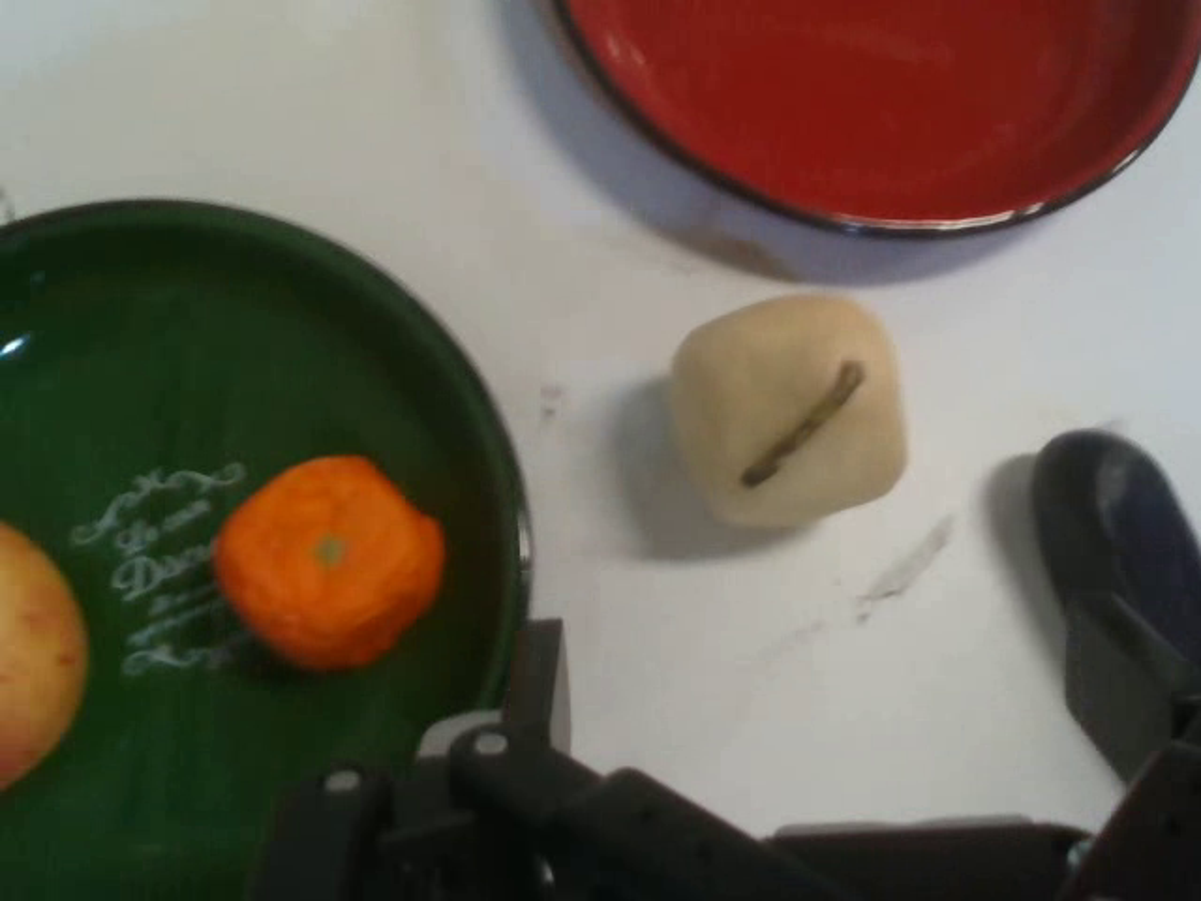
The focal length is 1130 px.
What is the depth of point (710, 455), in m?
0.325
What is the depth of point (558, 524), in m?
0.370
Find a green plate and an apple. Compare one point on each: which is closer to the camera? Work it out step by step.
Green plate: at (194, 348), depth: about 36.6 cm
Apple: at (44, 637), depth: about 29.3 cm
Compare the depths: 29.3 < 36.6
Answer: apple
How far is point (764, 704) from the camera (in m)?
0.364
